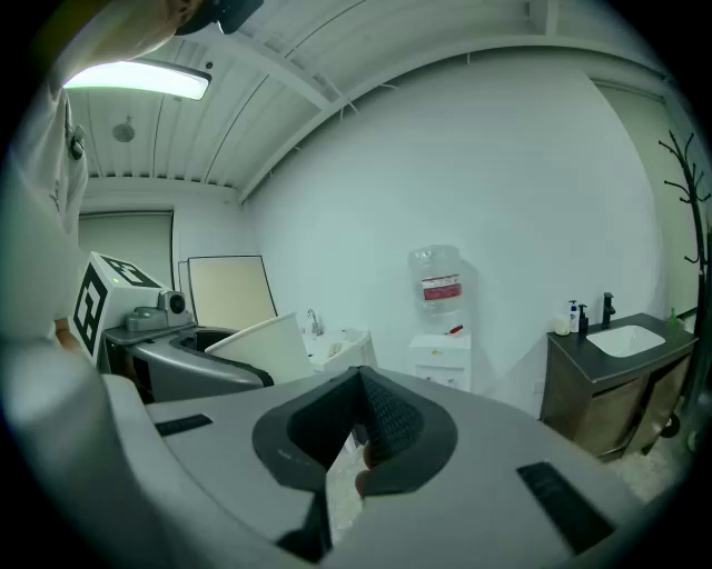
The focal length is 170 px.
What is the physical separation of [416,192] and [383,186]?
9.63 inches

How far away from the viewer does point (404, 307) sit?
3.515ft

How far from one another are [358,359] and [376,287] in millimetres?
545

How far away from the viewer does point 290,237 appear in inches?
64.71

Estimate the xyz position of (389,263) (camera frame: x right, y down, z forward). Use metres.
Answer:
(0.215, -0.131, 1.098)

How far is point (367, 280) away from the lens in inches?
47.35

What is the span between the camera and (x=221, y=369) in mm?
74

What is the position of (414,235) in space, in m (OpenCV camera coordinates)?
(0.351, -0.301, 0.988)

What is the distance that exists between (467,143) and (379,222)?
75.9 cm

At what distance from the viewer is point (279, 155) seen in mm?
1446

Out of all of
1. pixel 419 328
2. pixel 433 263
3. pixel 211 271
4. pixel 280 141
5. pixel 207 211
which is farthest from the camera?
pixel 207 211

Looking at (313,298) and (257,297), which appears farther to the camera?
(257,297)

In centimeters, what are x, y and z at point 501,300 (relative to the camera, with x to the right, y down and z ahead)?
(78.2, 9.2, 75.1)

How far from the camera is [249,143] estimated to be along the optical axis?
1.33m

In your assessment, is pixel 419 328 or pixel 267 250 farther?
pixel 267 250

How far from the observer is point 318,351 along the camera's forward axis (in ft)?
3.55

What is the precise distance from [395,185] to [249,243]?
2.07 metres

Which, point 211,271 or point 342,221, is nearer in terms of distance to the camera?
point 342,221

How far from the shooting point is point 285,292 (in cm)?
179.4

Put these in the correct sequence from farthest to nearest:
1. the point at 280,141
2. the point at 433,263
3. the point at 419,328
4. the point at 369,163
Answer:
the point at 280,141, the point at 369,163, the point at 419,328, the point at 433,263

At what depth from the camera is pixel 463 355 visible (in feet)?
2.09

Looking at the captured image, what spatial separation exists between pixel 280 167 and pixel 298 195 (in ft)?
2.00

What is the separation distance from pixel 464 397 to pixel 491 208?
3.457 ft
